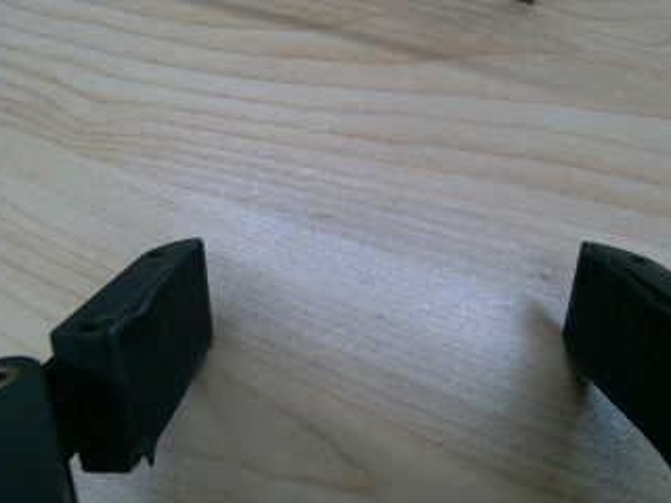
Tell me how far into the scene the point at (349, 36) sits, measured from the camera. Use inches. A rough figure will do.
About 6 inches.
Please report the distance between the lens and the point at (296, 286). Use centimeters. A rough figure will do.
Depth: 11 centimeters.
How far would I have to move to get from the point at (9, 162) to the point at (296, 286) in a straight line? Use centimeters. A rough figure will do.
I'd say 9 centimeters.
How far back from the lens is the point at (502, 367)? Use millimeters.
97 millimeters, roughly.
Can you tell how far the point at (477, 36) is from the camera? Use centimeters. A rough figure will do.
14 centimeters from the camera.
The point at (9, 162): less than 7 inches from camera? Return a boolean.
True
